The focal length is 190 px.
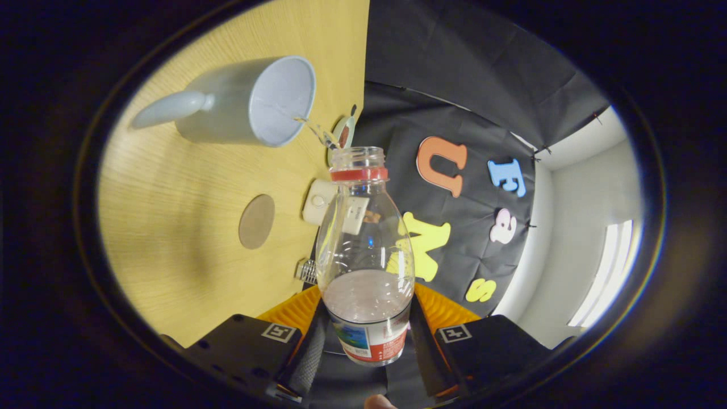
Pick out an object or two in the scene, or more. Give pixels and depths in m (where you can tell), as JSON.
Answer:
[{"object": "round brown coaster", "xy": [257, 221], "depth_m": 0.290}, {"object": "clear plastic bottle", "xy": [364, 250]}, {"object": "wooden table", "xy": [170, 228]}, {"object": "pale blue-grey mug", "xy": [250, 102], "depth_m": 0.057}]

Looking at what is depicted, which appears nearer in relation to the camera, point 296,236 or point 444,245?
point 296,236

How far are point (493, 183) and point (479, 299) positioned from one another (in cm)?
88.5

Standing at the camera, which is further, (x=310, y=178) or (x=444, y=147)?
(x=444, y=147)

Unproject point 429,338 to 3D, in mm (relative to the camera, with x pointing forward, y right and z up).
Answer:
(68, 30, -72)

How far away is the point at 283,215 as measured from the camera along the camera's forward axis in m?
0.399

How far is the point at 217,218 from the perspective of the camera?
188mm

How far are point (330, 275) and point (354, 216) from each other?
0.040 meters

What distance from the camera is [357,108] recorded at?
0.612 metres

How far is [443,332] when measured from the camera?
6.4 cm

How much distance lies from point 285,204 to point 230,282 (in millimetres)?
230

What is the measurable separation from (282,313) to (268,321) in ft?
0.041

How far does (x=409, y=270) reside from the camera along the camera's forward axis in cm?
10.2

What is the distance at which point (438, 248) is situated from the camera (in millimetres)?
888

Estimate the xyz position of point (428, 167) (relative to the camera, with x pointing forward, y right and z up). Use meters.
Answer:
(0.854, 0.294, 0.249)

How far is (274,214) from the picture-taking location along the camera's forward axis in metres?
0.343

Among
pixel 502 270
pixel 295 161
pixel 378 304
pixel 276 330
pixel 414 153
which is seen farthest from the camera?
pixel 502 270

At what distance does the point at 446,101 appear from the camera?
846mm
